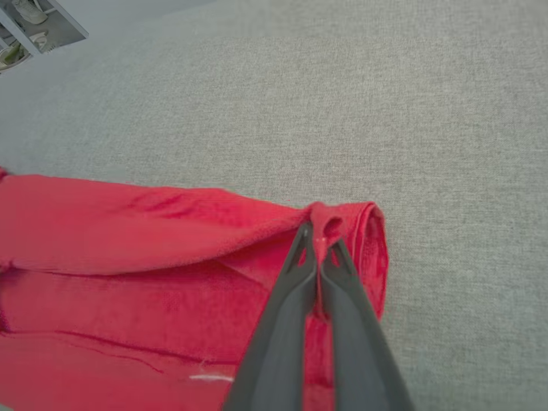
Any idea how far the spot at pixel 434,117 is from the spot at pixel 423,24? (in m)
0.094 metres
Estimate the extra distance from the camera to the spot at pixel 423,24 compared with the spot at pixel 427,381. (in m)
0.082 metres
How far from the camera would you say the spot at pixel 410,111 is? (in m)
0.171 metres
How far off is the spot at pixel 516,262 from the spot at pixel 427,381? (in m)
0.070 metres
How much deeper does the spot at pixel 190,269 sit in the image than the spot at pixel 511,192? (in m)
0.044 metres
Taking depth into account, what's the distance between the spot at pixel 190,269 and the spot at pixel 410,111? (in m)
0.170 metres
